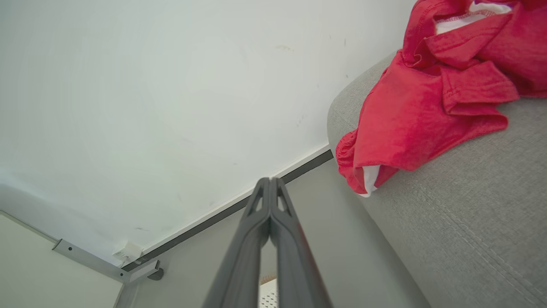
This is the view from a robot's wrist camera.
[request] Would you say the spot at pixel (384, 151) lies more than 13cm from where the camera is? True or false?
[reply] true
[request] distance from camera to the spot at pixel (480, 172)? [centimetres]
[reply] 17.7cm or so.
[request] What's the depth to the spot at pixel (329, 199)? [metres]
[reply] Roughly 0.703m from the viewpoint.
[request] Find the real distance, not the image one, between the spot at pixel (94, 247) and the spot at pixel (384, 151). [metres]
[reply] Roughly 1.277m in a straight line.
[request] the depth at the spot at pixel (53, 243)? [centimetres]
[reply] Roughly 72.2cm from the viewpoint.
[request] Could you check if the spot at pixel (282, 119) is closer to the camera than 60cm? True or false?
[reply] false
